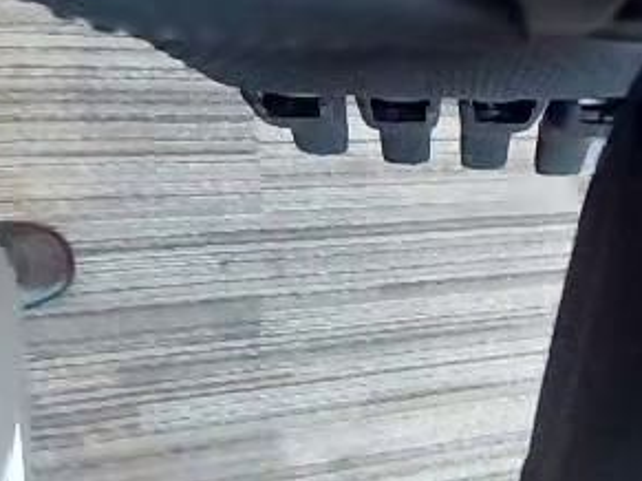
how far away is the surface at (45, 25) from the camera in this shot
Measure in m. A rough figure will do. About 0.61 m
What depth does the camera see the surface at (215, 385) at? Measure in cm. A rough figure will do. About 60 cm
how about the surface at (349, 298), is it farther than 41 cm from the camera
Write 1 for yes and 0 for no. 1
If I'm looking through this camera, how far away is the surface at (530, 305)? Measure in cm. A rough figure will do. About 63 cm
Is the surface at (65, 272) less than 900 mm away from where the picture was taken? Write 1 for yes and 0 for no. 1
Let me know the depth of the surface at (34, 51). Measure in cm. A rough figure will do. About 61 cm
